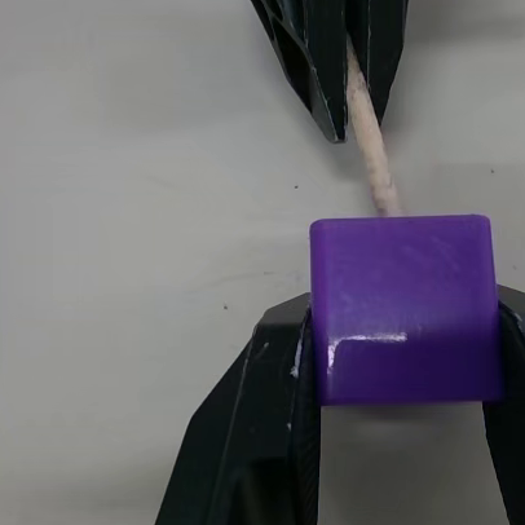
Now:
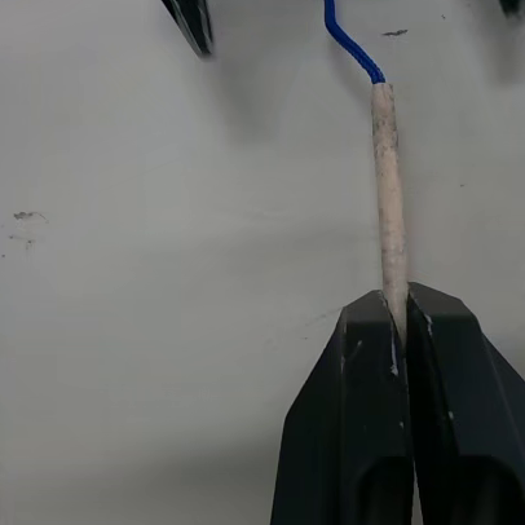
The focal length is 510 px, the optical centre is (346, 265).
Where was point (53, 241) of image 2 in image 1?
out of view
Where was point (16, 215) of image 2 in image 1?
out of view
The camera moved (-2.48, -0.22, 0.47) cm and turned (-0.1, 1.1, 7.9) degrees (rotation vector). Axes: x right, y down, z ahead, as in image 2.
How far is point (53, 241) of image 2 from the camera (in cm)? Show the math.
Same point in image 1: out of view, so can't triangulate
Depth ≈ 11.2 cm
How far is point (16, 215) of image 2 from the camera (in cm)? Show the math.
Same point in image 1: out of view, so can't triangulate
Depth ≈ 11.4 cm
